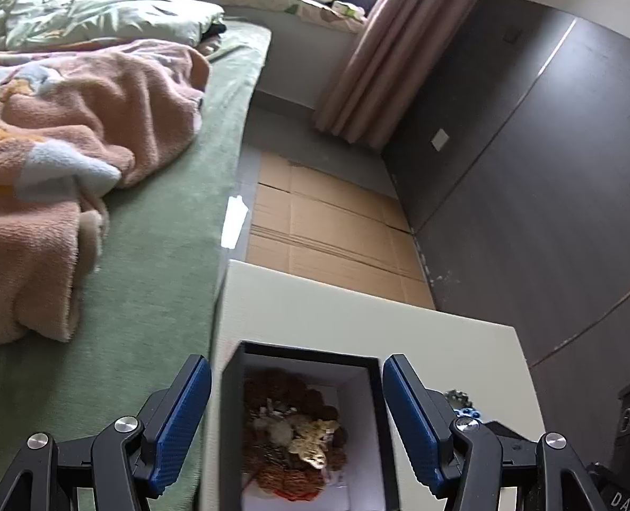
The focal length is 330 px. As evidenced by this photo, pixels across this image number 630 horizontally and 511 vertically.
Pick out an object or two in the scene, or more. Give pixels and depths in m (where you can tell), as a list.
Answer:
- black box (311, 436): 0.203 m
- pink blanket (1, 171)
- cream table (346, 320): 0.321 m

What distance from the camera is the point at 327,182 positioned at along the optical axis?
54.37 inches

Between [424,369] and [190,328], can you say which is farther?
[424,369]

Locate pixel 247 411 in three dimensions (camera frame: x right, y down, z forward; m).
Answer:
(-0.045, 0.107, 0.202)

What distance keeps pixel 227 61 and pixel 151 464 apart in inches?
34.21

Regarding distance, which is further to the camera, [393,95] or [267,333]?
[393,95]

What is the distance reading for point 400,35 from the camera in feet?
4.060

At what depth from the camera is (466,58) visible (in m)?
1.206

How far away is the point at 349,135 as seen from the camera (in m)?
1.620

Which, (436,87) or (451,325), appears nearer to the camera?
(451,325)

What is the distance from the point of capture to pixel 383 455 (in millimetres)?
188

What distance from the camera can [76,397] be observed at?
0.164 metres

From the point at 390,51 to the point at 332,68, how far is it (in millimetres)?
323

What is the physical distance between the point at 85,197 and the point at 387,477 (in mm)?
319

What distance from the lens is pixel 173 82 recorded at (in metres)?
0.407

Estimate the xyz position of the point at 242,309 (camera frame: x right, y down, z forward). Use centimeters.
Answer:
(-6.3, 4.7, 27.6)

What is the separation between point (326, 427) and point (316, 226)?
967 millimetres

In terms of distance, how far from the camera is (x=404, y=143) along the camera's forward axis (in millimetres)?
1618
